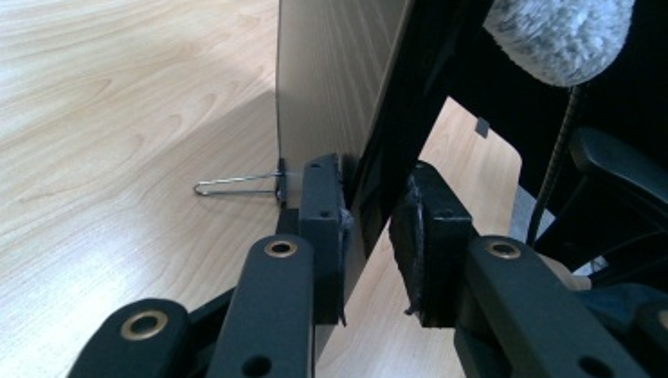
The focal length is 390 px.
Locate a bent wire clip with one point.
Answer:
(238,184)

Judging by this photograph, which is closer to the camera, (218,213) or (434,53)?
(434,53)

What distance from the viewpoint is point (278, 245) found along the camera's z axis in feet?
0.25

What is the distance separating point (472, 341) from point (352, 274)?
0.05 m

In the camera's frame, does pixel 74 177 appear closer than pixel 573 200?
Yes

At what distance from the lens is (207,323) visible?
2.73 inches

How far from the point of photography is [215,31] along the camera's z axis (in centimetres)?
44.1

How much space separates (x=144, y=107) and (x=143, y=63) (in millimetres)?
57

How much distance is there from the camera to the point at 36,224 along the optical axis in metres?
0.24

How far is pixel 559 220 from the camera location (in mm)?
550

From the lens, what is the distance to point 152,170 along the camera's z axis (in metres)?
0.30

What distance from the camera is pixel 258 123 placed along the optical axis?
15.32 inches

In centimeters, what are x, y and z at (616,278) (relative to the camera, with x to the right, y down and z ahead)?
(40.0, 12.6, 55.8)

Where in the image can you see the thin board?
(334,60)

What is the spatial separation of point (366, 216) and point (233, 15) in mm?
459

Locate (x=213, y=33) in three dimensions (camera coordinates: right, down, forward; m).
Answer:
(-0.137, -0.177, 0.438)

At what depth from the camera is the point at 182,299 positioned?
10.27 inches

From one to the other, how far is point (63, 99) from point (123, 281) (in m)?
0.16

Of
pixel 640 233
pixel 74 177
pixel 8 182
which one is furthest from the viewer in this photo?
pixel 640 233
